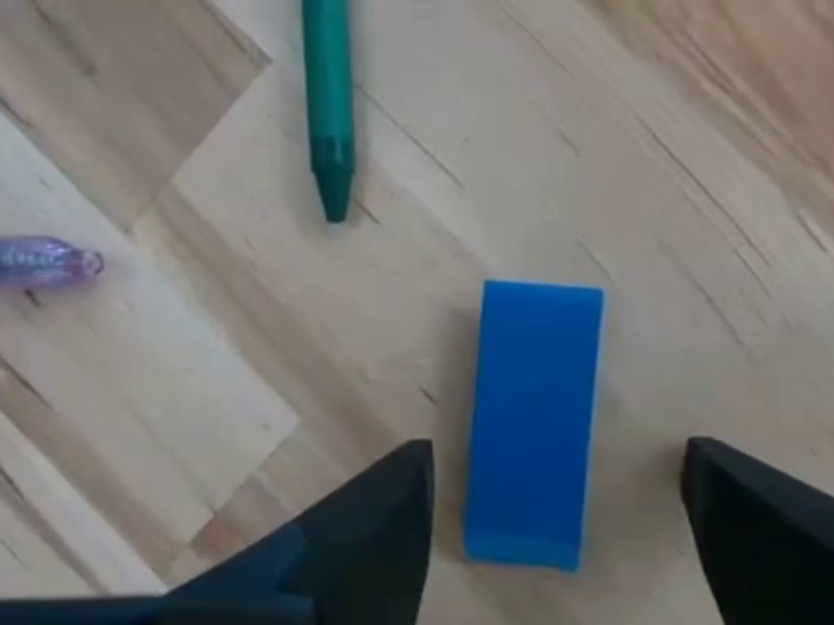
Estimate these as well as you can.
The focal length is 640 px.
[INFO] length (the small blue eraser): 2 inches
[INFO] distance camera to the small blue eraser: 4 inches
